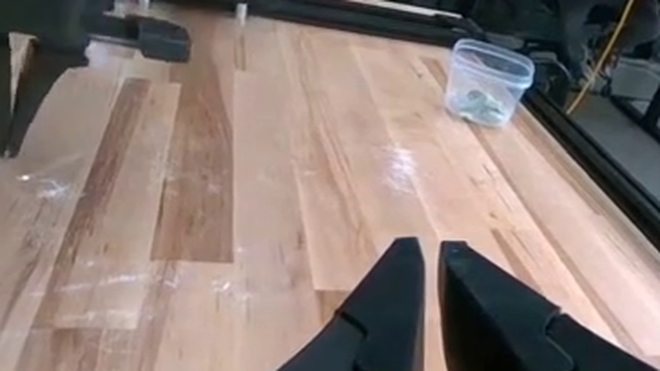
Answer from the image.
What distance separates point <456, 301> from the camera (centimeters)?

about 8.7 centimeters

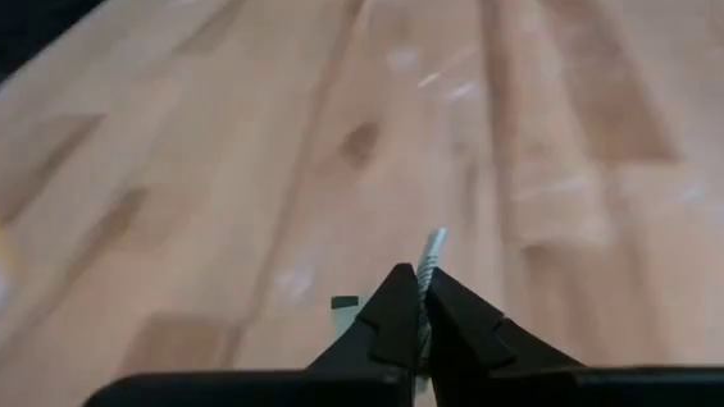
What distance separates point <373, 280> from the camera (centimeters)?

about 16.7 centimeters

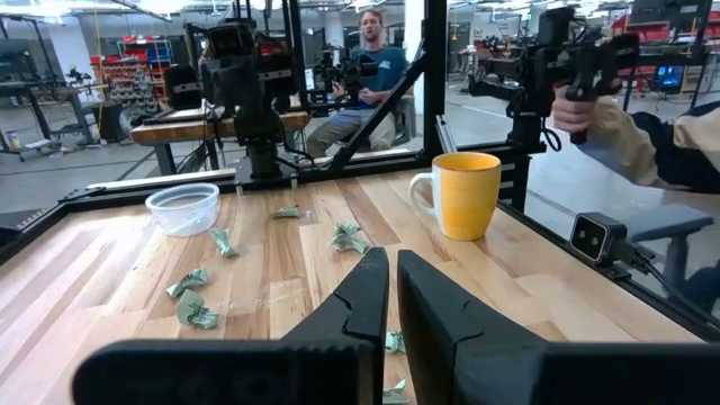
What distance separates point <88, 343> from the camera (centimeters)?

about 34.7 centimeters

